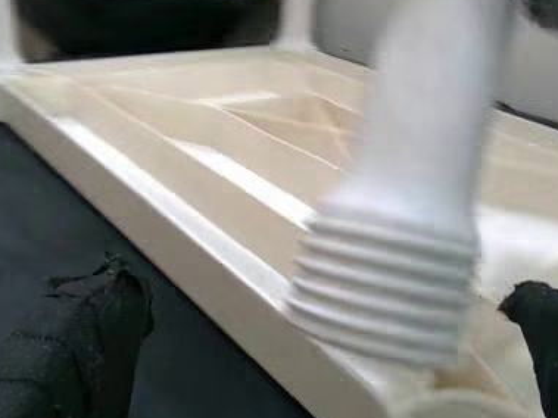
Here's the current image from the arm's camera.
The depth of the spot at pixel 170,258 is 11 in.
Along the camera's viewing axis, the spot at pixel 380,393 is 7 in out.
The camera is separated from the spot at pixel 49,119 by 16 in.
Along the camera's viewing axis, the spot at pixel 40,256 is 12 in out.
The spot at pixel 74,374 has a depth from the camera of 3 in.
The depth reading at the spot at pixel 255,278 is 9 in.
